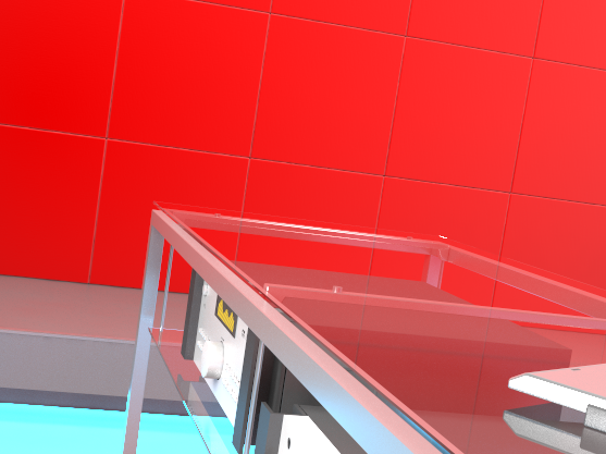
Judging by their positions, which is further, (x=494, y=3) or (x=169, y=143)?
(x=494, y=3)

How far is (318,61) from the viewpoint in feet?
11.1

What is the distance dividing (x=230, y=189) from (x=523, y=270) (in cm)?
203

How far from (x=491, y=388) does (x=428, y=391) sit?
57mm

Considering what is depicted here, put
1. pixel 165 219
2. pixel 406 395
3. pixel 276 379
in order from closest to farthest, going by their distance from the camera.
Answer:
1. pixel 406 395
2. pixel 276 379
3. pixel 165 219

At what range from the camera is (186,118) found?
328cm

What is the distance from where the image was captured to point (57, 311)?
2.74 meters

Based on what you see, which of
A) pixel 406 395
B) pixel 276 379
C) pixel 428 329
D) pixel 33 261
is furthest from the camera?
pixel 33 261

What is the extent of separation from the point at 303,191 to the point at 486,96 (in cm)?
77

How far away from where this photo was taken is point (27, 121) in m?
3.15

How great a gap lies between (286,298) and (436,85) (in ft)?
9.05

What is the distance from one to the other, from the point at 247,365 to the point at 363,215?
8.20 feet

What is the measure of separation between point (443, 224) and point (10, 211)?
60.9 inches

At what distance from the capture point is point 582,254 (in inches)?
148

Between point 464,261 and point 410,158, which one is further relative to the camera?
point 410,158

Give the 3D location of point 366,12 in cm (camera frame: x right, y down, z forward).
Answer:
(22, -75, 341)

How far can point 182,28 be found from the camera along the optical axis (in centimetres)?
324

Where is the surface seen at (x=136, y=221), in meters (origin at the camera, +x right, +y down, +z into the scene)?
(-0.57, -0.02, 3.28)

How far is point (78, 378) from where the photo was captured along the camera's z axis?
8.18 feet

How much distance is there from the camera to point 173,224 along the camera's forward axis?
149cm

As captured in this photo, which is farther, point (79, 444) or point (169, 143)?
point (169, 143)

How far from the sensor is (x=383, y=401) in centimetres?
56

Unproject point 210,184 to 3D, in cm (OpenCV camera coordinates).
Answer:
(-32, -15, 333)
